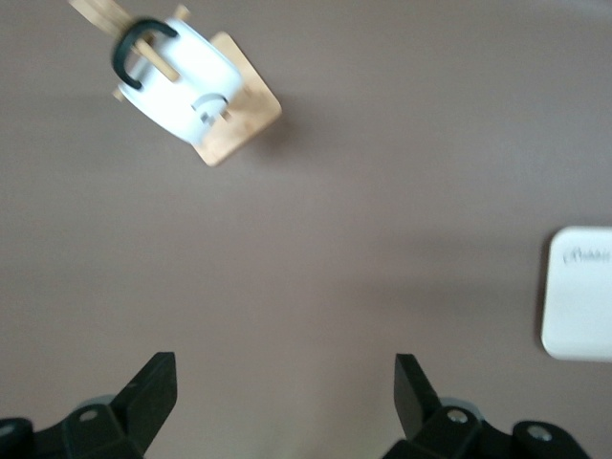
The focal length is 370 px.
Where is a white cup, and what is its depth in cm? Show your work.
Pixel: (185, 105)
Edge pixels: (155, 121), (211, 44)
Span in pixels = sqrt((211 - 155)^2 + (121 - 44)^2) = 95 px
Physical span ≈ 8.8 cm
Distance from the camera = focal length * physical span / span in pixels = 370 * 8.8 / 95 = 34.3 cm
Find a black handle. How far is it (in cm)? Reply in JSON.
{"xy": [145, 24], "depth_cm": 30.9}
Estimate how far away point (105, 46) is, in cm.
63.1
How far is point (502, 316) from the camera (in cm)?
63.8
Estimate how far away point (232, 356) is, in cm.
67.9
